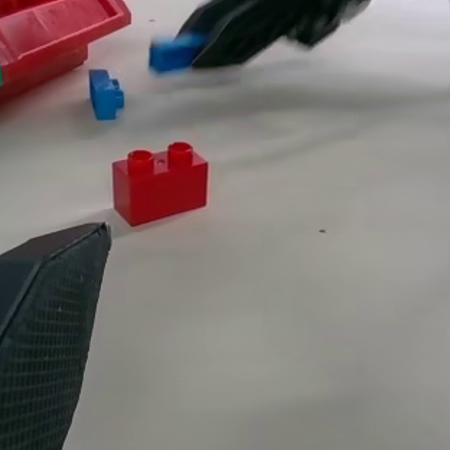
For the red block at pixel (x=156, y=186), the width is 2.3 cm.
In the real scene, the blue block at pixel (x=108, y=100) and the red block at pixel (x=156, y=186) are separated by 9.6 cm, point to point.
The scene depth at the red block at pixel (x=156, y=186) is 20.7 cm.
The physical length of the red block at pixel (x=156, y=186) comes to roughly 3.5 cm.
